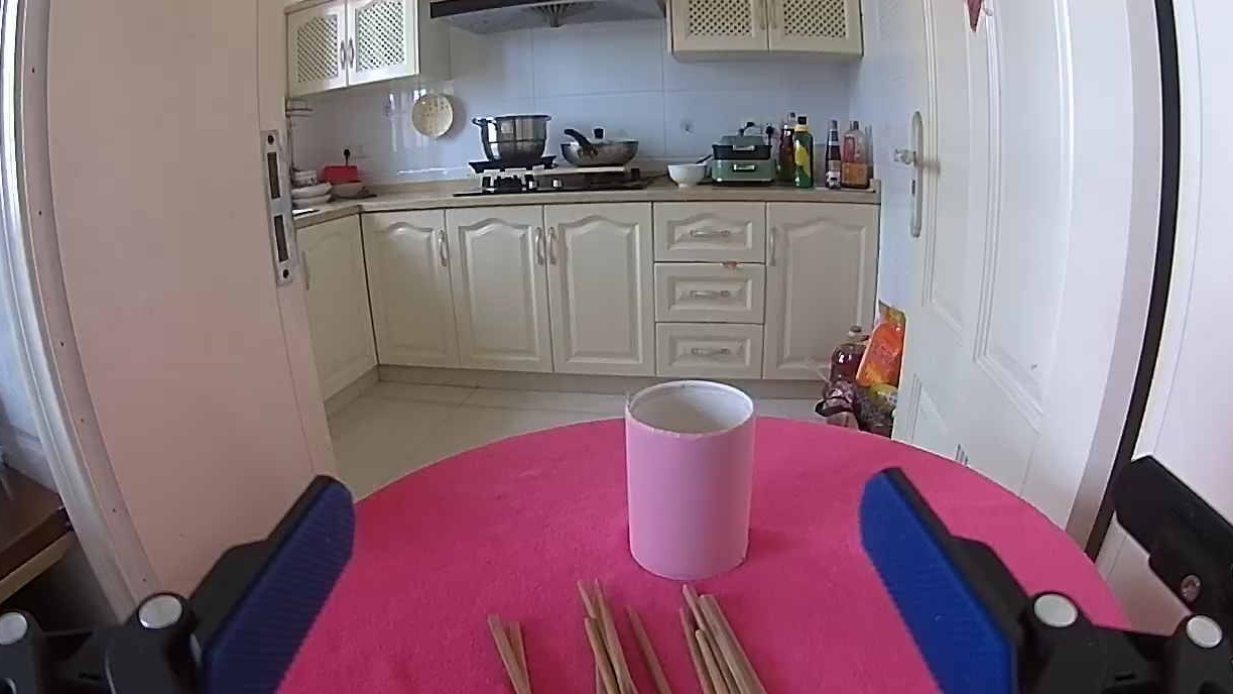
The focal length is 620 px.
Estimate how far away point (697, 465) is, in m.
0.341
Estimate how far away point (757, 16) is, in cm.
214.1
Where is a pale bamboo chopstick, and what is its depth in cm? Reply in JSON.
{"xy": [506, 651], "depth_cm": 29.8}
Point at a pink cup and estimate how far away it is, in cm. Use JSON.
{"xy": [702, 518], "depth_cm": 35.3}
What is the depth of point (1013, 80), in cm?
62.6
